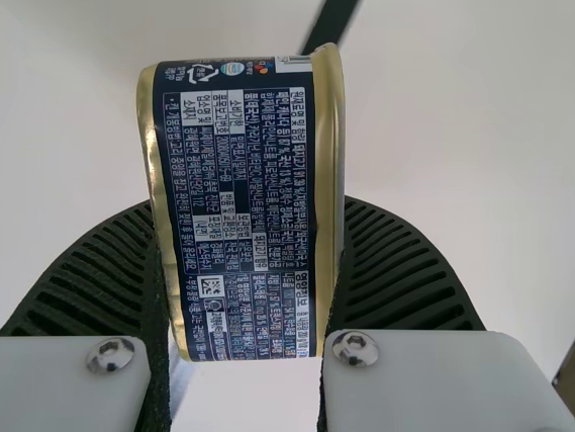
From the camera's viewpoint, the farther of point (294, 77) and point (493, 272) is point (493, 272).
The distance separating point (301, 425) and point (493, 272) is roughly 18.3 centimetres.
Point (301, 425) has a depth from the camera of 28.7 centimetres.
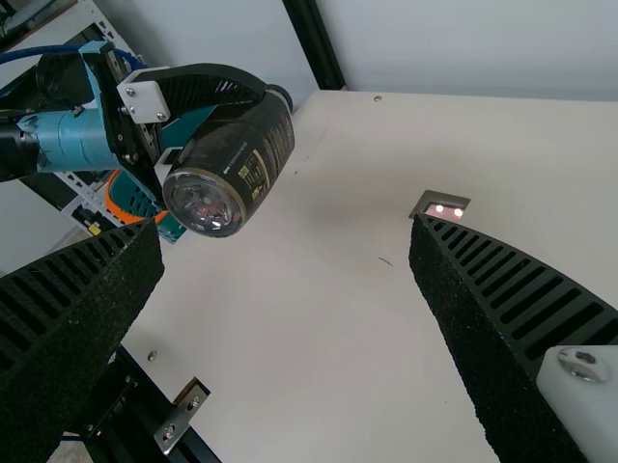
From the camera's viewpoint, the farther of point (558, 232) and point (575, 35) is point (575, 35).
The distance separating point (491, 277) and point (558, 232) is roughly 38.2 centimetres.
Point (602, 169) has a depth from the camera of 41.9 centimetres.
